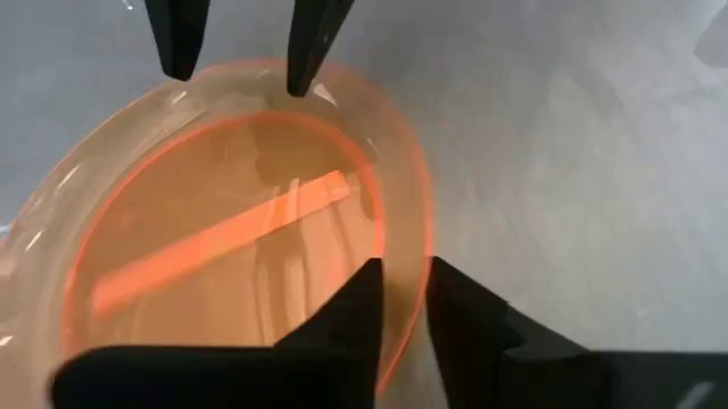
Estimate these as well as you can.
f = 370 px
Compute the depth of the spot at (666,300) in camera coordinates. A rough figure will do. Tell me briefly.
Estimated at 9cm.

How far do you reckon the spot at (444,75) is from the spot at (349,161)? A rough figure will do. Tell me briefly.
Around 5cm, point to point.

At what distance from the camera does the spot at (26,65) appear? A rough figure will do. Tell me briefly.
About 21cm from the camera.

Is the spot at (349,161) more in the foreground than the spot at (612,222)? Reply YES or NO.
NO

